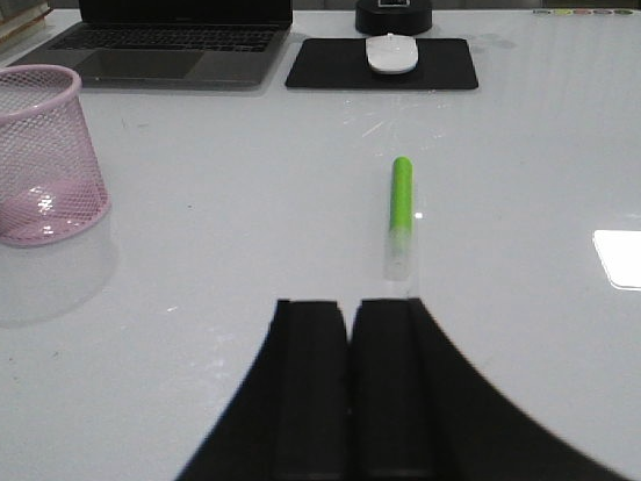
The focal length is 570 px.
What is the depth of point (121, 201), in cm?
44.0
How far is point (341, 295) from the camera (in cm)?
34.7
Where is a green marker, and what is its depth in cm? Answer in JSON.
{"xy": [402, 189], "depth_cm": 42.0}
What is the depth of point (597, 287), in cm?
34.7
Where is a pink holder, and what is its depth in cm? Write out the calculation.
Pixel: (37, 181)
Opposite edges: (11, 68), (52, 241)
Apparent size = √((52 − 11)² + (241 − 68)²) = 178 px
Actual size ≈ 12.8 cm
Distance = focal length × actual size ÷ apparent size = 570 × 12.8 ÷ 178 = 41.0 cm
